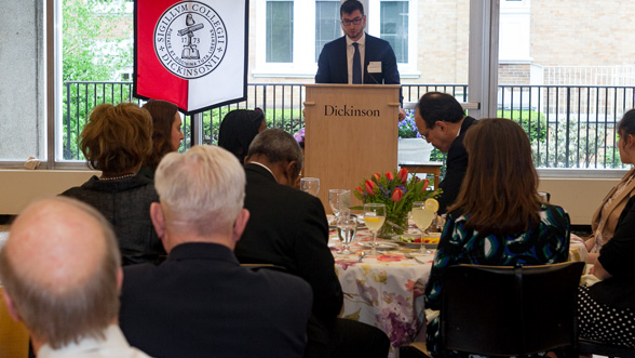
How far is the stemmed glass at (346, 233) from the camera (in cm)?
304.1
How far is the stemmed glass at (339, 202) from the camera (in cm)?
310.0
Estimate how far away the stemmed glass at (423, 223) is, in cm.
306.1
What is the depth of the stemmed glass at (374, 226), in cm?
301.6
